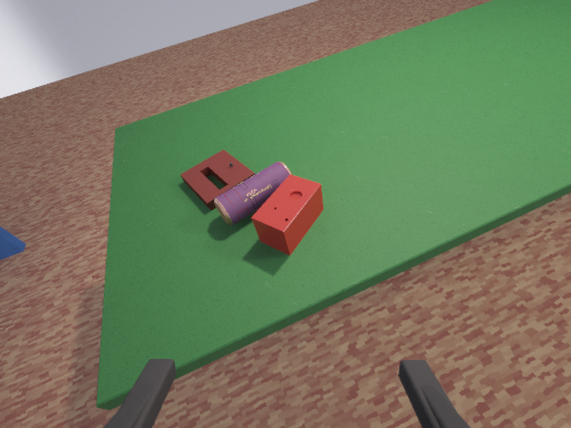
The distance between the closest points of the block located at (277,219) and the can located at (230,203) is 1.2 centimeters.
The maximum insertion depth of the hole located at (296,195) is 0.5 centimeters.
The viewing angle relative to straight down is 43°.
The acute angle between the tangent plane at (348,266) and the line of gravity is 90°.
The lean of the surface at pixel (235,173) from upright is 90°.
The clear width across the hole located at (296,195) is 1.9 centimeters.
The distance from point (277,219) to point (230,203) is 9.3 centimeters.
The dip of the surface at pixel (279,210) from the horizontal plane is 0°.
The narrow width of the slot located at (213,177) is 1.9 centimeters.
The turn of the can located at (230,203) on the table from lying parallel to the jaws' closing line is 37°.
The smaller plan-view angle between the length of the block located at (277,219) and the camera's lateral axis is 56°.
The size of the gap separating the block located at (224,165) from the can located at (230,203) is 2.2 centimeters.
